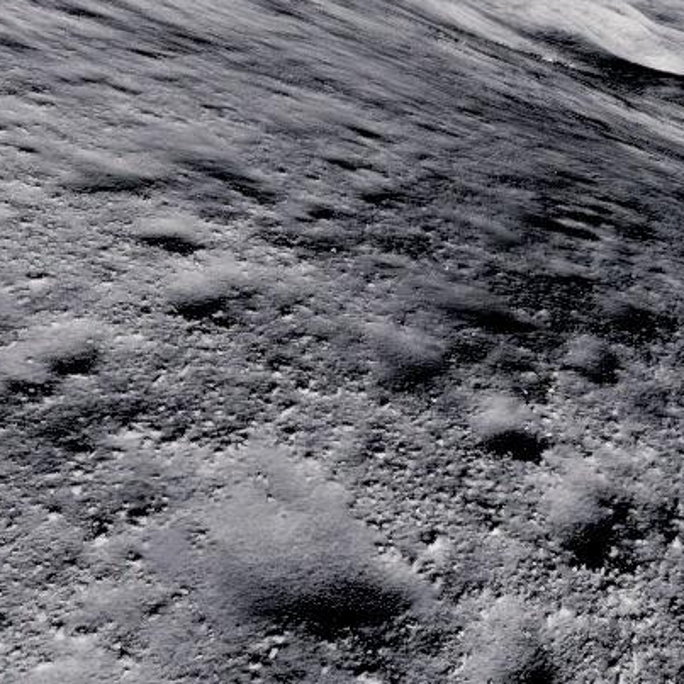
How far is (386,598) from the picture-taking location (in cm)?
370

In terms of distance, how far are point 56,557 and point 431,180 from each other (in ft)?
28.1

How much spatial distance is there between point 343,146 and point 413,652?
8278 millimetres

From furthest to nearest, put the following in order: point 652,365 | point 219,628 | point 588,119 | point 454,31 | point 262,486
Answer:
point 454,31, point 588,119, point 652,365, point 262,486, point 219,628

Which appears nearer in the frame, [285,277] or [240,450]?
[240,450]

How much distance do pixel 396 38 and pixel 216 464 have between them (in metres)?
19.4

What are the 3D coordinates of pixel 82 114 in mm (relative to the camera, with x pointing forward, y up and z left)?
(7328, 3025, 3484)

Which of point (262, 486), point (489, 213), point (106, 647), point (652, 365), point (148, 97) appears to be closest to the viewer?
point (106, 647)

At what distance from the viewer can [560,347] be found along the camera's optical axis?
21.7 ft

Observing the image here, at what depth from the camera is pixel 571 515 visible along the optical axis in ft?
15.4

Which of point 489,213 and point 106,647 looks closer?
point 106,647

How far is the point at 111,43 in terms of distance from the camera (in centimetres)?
963

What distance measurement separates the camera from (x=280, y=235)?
6.77m

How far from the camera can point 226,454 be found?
4.17 m

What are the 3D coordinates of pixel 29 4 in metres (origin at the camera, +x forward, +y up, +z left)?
(9.58, 5.84, 5.43)

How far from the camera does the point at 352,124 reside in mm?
10733

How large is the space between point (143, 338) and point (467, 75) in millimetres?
17782

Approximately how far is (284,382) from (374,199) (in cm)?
452

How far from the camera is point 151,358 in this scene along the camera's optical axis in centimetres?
470

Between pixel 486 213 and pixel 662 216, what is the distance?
19.1 feet

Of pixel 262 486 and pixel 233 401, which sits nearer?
pixel 262 486

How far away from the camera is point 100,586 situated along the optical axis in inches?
127

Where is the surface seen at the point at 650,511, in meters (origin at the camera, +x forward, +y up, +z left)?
(4.98, -1.57, -2.82)
